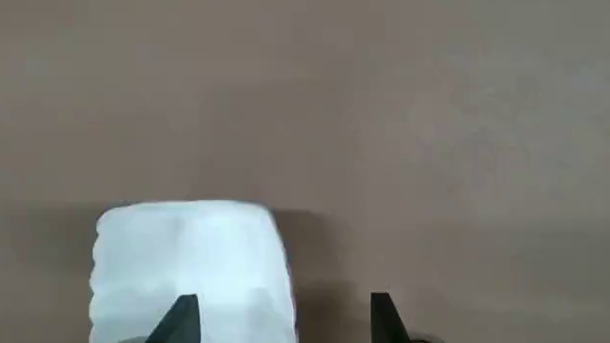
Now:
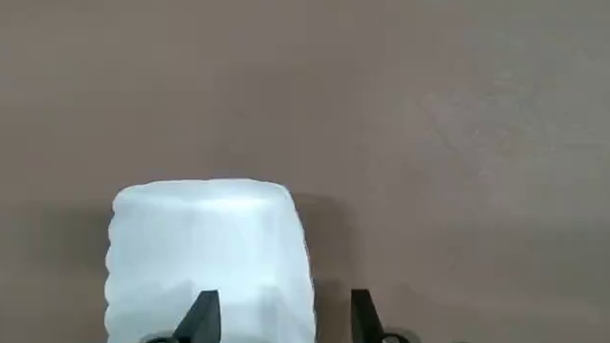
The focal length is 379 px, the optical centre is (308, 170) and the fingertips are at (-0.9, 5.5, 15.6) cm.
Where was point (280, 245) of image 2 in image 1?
[261, 256]
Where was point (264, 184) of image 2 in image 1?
[246, 205]
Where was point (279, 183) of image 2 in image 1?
[261, 203]
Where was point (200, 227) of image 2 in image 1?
[182, 240]
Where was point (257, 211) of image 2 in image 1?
[239, 228]
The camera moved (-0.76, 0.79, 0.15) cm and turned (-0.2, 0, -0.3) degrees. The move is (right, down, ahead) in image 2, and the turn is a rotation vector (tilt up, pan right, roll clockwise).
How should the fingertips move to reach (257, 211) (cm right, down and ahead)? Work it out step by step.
Same point in image 1: (239, 228)
Lens distortion: small
Corrected for the turn = (239, 228) rotated by (0.2, 0, 0.3) degrees = (239, 226)
Parallax in x = 239 - 257 = -18 px
Pixels from centre = 239 - 308 = -69 px
Depth = (focal length * move right - pixels from centre * move ahead) / parallax = (379 * (-0.76) - (-69) * 0.15) / (-18) = (-288.04 - (-10.35)) / (-18) = -277.69 / (-18) = 15.4 cm
Right of the camera = (x - centre x) * depth / focal length = (257 - 308) * 15.4 / 379 = -2.1 cm
Down from the camera = (y - centre y) * depth / focal length = (211 - 170) * 15.4 / 379 = 1.7 cm
From the fingertips = (right, down, depth) - fingertips = (-2.1, 1.7, 15.4) - (-0.9, 5.5, 15.6) = (-1.2, -3.8, -0.2) cm
Would closing now pinch that exact spot? no
